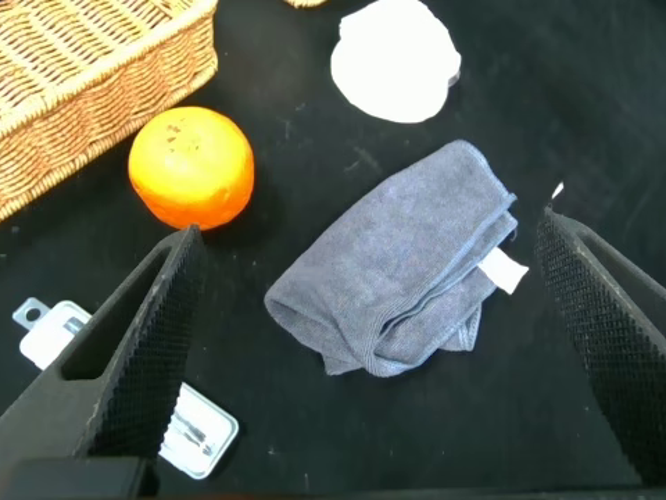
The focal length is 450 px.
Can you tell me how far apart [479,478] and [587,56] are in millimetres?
416

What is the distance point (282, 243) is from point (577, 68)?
1.164ft

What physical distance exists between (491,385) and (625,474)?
0.106 meters

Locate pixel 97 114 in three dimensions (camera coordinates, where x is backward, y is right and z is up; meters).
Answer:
(-0.278, -0.147, 0.084)

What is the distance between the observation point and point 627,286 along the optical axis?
3.32 inches

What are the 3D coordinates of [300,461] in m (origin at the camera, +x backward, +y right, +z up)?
(-0.253, -0.018, -0.120)

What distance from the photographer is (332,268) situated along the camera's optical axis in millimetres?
273

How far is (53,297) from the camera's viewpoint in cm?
26.0

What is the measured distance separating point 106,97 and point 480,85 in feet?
0.996

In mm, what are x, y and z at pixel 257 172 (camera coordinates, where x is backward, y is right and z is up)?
(-317, -53, 54)

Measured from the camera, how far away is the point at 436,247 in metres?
0.299

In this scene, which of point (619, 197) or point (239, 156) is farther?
point (619, 197)

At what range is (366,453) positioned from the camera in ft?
0.860

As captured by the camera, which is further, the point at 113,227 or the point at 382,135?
the point at 382,135

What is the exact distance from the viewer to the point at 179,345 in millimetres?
108

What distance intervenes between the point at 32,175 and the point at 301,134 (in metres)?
0.177

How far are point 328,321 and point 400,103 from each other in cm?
20.1

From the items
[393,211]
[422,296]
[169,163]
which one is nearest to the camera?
[169,163]

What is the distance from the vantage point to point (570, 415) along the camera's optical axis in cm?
30.0

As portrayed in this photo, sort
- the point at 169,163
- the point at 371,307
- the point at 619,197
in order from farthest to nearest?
the point at 619,197, the point at 371,307, the point at 169,163

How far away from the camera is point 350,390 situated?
274mm

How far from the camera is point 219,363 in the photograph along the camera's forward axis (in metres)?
0.264
